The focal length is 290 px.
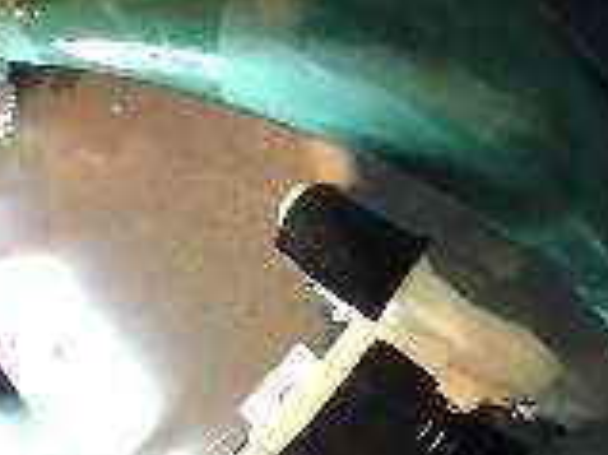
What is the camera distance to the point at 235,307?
9.4 cm

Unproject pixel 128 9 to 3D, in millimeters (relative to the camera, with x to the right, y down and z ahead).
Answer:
(-23, -36, 34)

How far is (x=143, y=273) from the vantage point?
10.4cm

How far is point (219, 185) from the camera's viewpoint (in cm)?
8.6

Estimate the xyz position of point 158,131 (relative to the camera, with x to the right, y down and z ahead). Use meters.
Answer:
(-0.046, -0.034, 0.087)

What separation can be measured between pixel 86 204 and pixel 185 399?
0.11 meters

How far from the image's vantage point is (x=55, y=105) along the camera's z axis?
99 mm

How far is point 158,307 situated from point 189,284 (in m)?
0.02

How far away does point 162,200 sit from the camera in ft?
0.31

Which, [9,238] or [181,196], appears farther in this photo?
[9,238]

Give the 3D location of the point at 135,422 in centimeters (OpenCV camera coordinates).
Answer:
(-9.9, 12.7, 13.7)

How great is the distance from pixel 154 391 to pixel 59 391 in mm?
172

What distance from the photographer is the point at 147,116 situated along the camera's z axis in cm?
8.7

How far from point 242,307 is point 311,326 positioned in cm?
2.4

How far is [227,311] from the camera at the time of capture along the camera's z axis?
95 mm

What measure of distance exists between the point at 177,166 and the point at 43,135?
9.4 centimetres

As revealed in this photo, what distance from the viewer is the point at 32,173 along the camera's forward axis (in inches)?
4.53

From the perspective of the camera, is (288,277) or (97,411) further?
(97,411)

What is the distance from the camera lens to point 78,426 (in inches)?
7.13

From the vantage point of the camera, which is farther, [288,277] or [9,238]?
[9,238]
